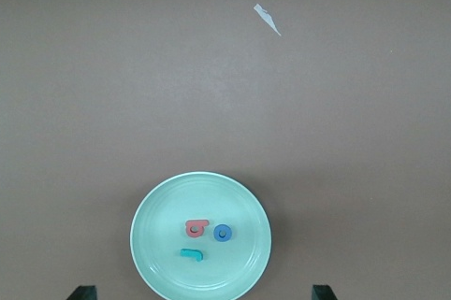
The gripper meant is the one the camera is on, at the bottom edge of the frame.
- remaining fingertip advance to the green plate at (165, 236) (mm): 357
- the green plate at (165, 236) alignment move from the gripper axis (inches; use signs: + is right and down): [-3, 3]
